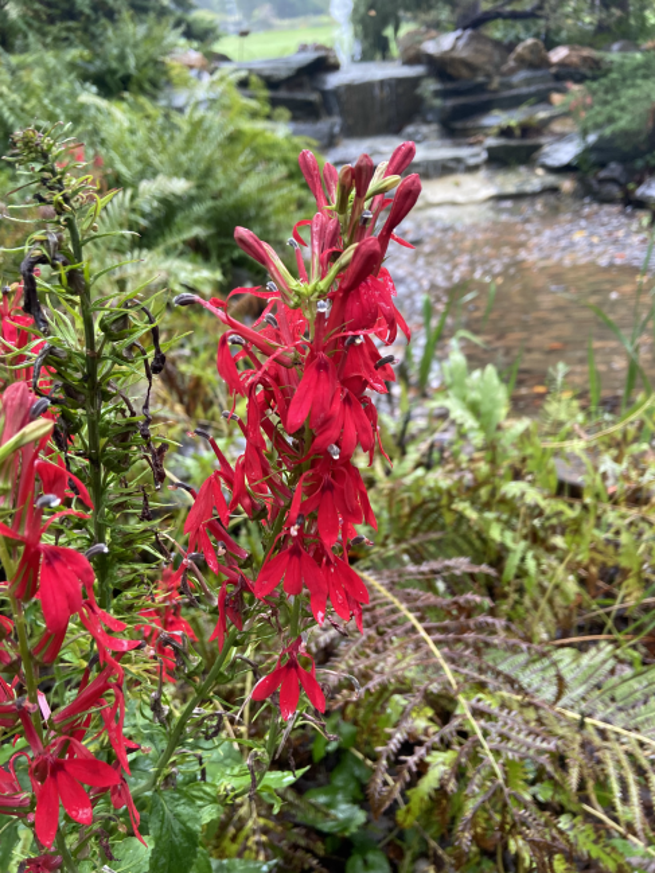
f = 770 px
Input: In three-dimensional space, how far apart are the red flowering stalk in background near (305, 413) and the red cardinal flower near (66, 784)?
[A] 11.1 in [B] 6.1 in
Output: [B] 6.1 in
Input: In three-dimensional space, how far apart are the green stem near (93, 420) and pixel (74, 283)?
[A] 0.6 in [B] 1.1 in [C] 2.0 in
Output: [C] 2.0 in
Input: In three-dimensional space, how far apart are pixel (370, 733) and pixel (349, 741)? Measure in inches.
Output: 0.6 in
Input: the depth at the red flowering stalk in background near (305, 413)?
[A] 5.8 in [B] 10.9 in [C] 1.7 in [D] 3.1 in
Output: [B] 10.9 in
